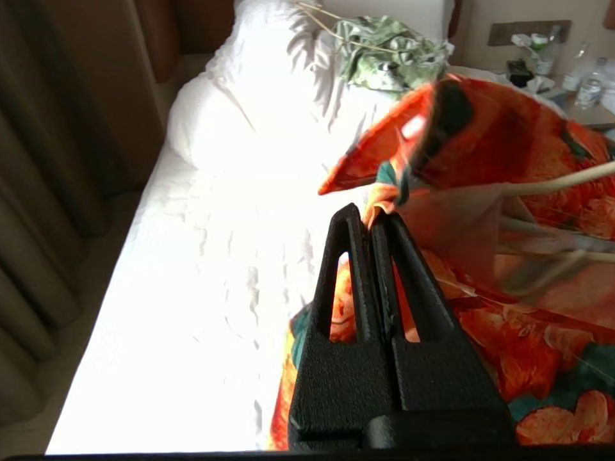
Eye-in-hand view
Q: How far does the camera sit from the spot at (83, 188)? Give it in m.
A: About 1.75 m.
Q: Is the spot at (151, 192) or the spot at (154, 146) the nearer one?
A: The spot at (151, 192).
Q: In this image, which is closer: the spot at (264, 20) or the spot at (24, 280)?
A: The spot at (264, 20).
